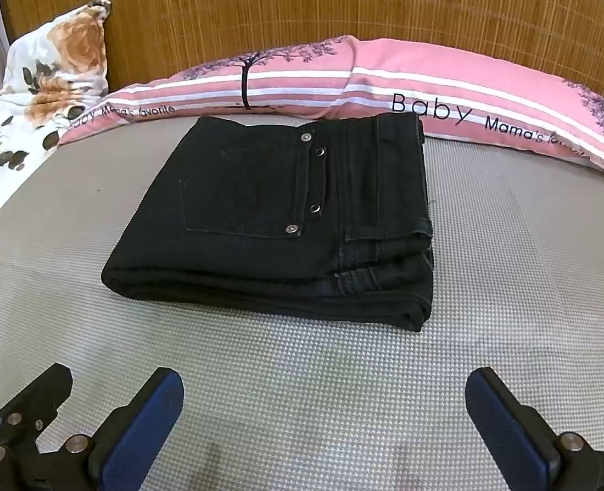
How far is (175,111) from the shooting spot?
0.46 meters

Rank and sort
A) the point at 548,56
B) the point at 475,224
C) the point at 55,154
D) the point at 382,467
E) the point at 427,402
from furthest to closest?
1. the point at 55,154
2. the point at 548,56
3. the point at 475,224
4. the point at 427,402
5. the point at 382,467

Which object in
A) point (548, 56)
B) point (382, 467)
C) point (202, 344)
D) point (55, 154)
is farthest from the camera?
point (55, 154)

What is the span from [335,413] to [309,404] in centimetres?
1.7

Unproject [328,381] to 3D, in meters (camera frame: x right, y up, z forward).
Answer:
(0.016, -0.085, 0.200)

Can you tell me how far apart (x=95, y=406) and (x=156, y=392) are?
0.525ft

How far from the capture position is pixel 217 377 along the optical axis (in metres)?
0.21

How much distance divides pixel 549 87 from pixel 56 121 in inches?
34.12

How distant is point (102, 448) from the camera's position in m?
0.06

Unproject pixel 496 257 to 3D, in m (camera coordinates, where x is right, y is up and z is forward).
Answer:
(0.162, -0.007, 0.251)

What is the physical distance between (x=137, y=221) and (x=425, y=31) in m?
0.49

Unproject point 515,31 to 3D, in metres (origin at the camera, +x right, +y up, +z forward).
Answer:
(0.322, 0.347, 0.376)

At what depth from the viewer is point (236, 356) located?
0.21 m

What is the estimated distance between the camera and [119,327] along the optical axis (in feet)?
0.78

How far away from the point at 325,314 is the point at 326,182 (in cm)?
11.1

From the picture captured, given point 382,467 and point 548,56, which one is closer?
point 382,467

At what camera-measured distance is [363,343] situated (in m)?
0.21

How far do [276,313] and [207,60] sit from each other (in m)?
0.56

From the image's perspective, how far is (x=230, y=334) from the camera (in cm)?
22.9

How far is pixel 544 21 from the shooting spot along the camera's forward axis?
1.112 feet

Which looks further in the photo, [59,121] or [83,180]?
[59,121]

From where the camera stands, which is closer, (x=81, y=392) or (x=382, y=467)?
(x=382, y=467)

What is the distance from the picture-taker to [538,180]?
0.32 m
